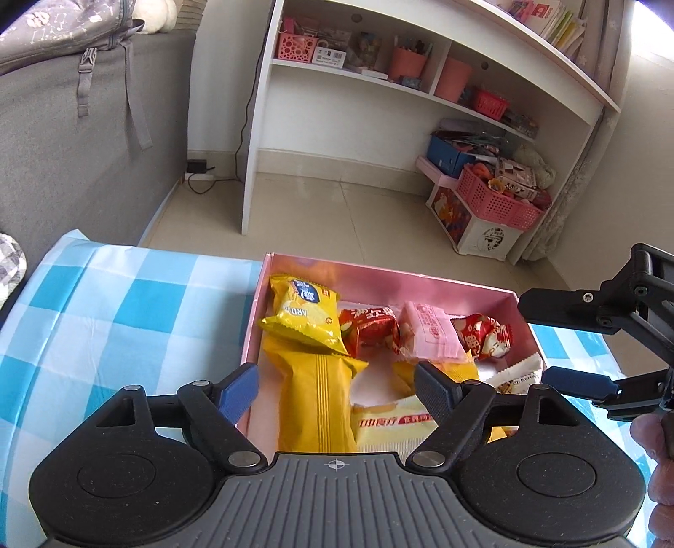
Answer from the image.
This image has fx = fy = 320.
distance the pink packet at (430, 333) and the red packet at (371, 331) around 1.8 inches
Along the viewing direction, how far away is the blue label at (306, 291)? around 9.7 inches
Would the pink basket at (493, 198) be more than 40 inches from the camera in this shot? no
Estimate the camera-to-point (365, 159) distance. around 44.6 inches
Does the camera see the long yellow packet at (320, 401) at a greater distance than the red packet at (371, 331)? no
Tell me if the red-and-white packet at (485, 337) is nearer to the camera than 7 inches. no
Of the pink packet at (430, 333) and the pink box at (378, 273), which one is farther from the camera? the pink box
